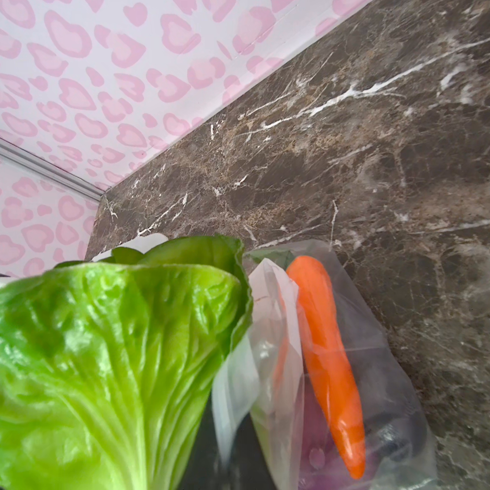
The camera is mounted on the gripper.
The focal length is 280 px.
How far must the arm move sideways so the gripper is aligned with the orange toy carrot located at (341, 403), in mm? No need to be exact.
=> right by 73 mm
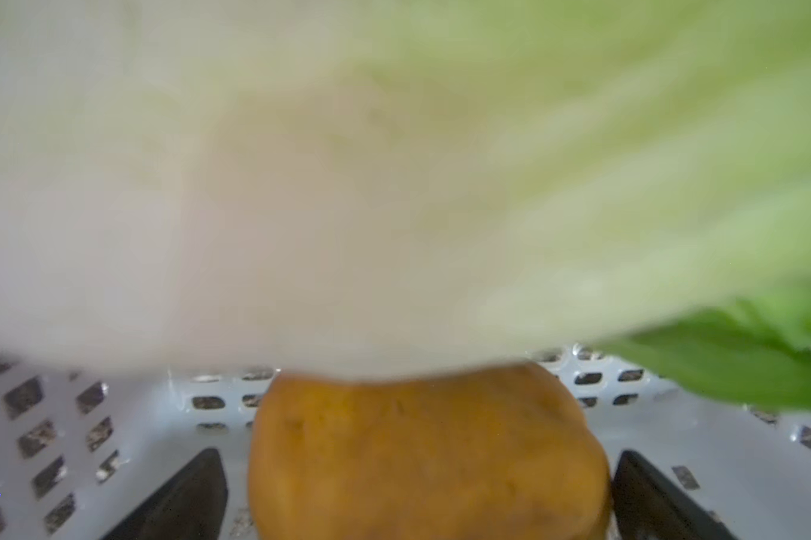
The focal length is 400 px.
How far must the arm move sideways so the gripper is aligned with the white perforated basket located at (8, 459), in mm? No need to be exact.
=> left by 87 mm
